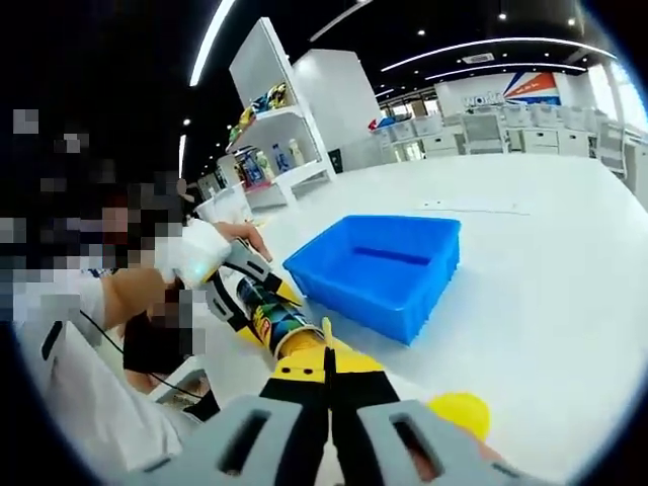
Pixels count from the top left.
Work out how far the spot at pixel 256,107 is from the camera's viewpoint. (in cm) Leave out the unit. 98.2
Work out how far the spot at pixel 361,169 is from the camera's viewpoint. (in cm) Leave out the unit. 128.4
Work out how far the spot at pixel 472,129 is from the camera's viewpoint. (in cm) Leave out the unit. 162.5
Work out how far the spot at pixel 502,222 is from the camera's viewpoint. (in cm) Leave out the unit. 32.1
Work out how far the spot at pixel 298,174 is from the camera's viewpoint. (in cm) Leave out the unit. 112.9
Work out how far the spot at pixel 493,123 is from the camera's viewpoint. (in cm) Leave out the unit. 137.1
